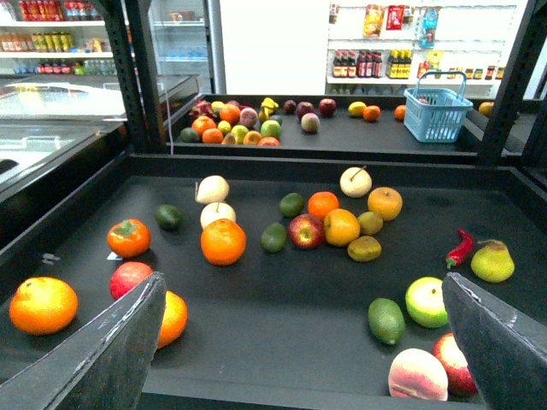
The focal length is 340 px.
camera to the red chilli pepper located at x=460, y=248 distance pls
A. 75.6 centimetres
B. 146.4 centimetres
A
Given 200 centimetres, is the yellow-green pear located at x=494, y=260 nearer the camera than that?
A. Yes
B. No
A
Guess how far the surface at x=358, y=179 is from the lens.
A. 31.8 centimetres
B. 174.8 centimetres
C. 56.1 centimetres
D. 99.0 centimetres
D
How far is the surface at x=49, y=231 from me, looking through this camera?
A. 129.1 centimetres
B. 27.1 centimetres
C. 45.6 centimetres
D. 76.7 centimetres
D
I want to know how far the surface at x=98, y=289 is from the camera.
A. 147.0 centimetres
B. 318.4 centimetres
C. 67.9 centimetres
C
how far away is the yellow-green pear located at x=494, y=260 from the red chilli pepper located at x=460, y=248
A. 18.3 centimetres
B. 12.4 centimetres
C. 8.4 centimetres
C
